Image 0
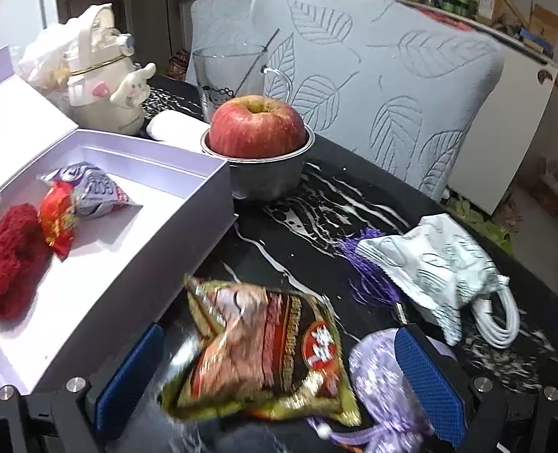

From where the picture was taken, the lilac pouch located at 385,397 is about 0.118 meters away.
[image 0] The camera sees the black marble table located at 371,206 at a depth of 0.259 meters.
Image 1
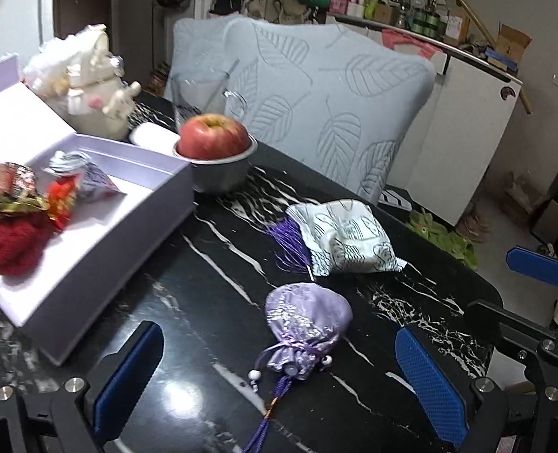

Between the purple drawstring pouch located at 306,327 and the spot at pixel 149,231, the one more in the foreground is the purple drawstring pouch located at 306,327.
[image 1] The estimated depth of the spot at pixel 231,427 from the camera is 0.152 meters.
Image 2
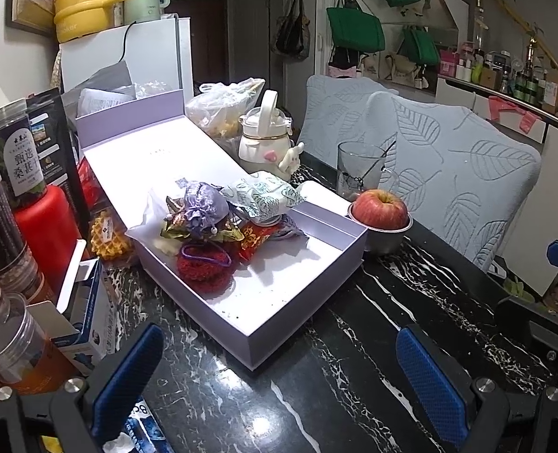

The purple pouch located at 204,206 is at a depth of 0.328 meters.
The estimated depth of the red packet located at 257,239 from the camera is 0.381 meters.
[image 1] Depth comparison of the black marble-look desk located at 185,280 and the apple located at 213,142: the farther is the apple.
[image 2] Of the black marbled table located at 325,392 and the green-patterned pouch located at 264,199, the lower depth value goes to the black marbled table.
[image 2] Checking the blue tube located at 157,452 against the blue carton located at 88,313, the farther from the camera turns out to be the blue carton.
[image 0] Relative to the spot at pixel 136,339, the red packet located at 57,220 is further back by 0.099 meters.
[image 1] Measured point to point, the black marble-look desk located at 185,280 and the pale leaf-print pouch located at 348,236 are 0.147 meters apart.
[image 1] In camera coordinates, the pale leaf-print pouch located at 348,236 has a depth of 0.244 meters.
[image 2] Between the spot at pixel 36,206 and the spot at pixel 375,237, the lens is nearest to the spot at pixel 36,206.
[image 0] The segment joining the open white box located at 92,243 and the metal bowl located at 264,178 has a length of 0.160 meters.
